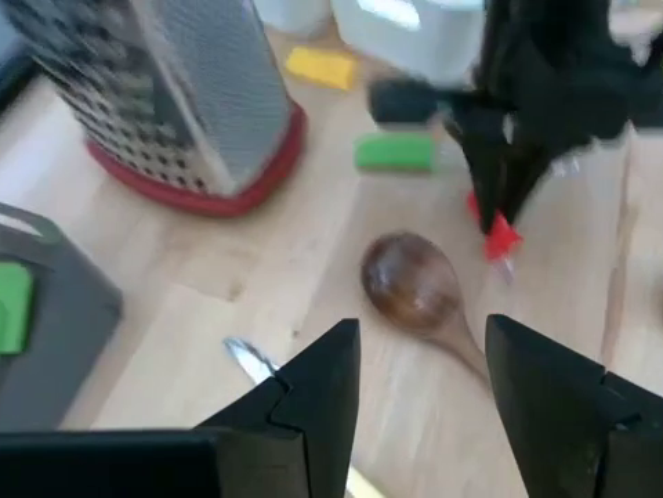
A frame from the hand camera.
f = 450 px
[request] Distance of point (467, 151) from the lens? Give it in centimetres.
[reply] Close to 25.4cm.
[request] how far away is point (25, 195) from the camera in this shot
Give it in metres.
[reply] 0.357m, roughly.
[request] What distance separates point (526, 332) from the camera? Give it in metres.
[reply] It's about 0.089m away.
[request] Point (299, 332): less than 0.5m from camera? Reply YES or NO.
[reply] YES
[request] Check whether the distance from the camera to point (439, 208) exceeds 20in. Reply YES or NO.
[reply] NO
